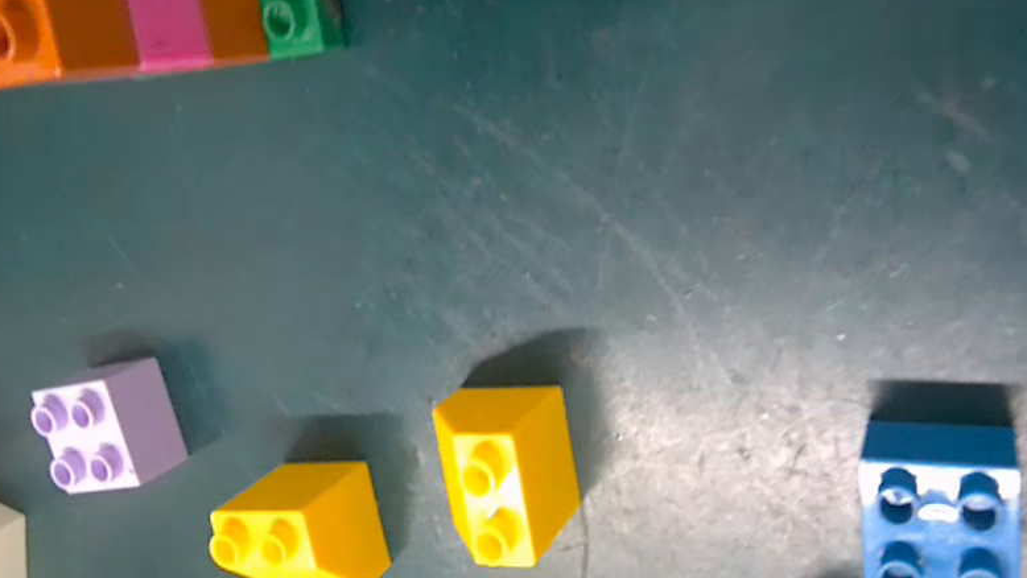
Can you tell me if the lilac brick at column 106, row 421 is narrow enough for a gripper that opens to 6.7 cm?
yes
Which direction must the lilac brick at column 106, row 421 be moved, horizontally, to be centred in the photograph?
right
